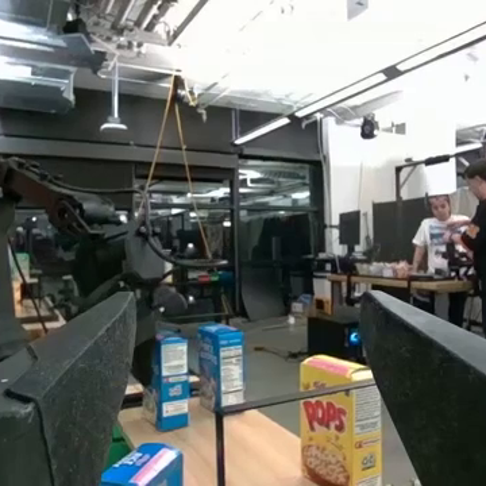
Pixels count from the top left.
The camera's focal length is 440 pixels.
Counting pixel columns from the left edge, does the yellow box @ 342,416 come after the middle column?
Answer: yes
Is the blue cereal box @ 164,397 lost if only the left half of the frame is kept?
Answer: no
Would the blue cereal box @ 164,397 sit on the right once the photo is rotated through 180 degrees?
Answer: yes
